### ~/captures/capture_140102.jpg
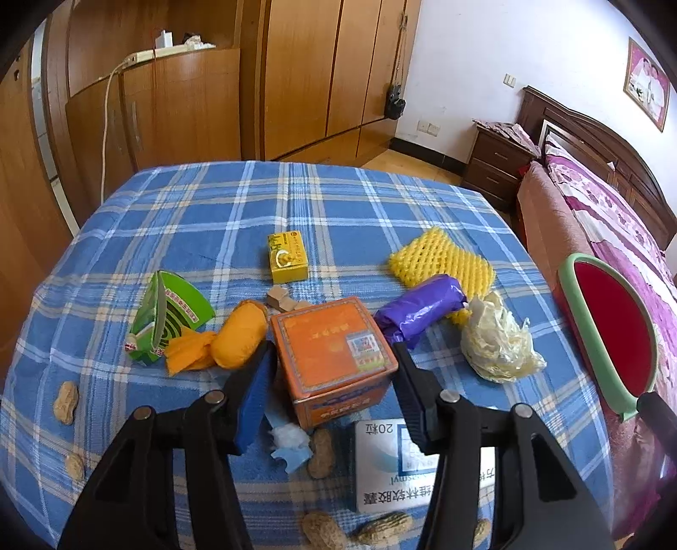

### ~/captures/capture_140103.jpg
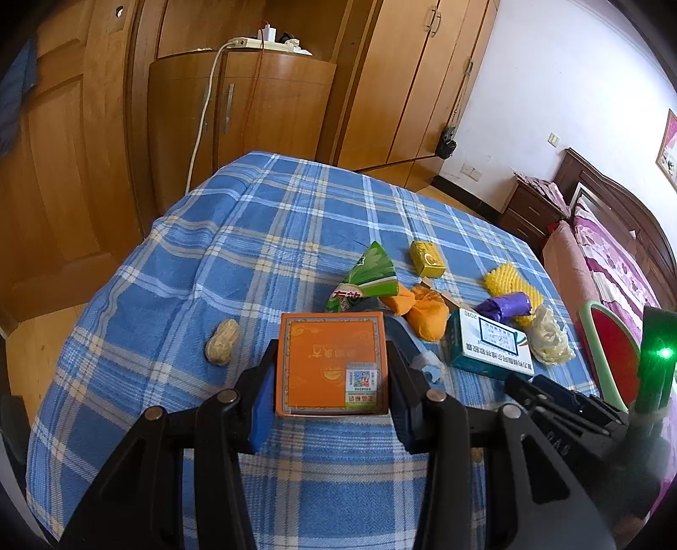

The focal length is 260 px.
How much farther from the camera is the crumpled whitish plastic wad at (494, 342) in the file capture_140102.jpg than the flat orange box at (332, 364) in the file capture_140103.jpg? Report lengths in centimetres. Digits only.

3.2

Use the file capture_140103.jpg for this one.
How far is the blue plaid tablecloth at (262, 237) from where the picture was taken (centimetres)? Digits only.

23.7

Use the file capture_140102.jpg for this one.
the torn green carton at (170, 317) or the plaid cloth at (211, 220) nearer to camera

torn green carton

